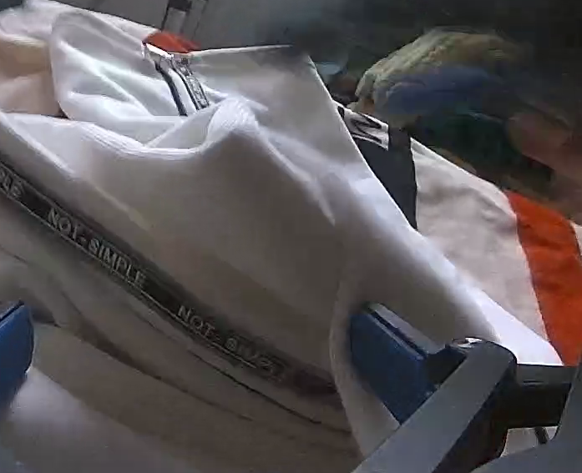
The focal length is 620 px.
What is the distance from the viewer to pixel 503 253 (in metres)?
0.550

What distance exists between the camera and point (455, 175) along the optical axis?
0.626 m

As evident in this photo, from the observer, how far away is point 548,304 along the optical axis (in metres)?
0.516

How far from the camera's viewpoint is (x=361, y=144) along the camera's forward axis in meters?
0.587
